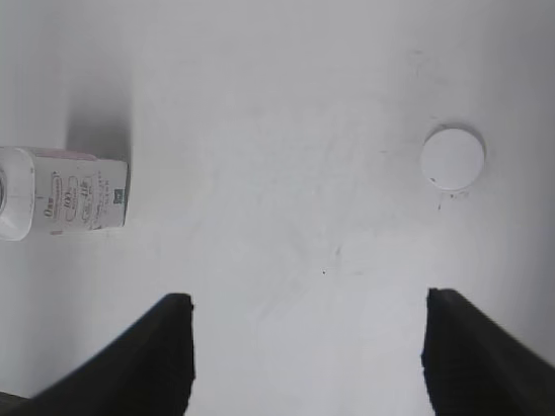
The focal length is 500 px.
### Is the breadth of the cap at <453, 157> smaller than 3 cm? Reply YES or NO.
NO.

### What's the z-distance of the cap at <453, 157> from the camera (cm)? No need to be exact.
32 cm or so.

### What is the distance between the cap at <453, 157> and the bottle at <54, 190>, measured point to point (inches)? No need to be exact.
Best guess: 10 in.

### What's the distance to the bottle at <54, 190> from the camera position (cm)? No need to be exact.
Roughly 32 cm from the viewpoint.

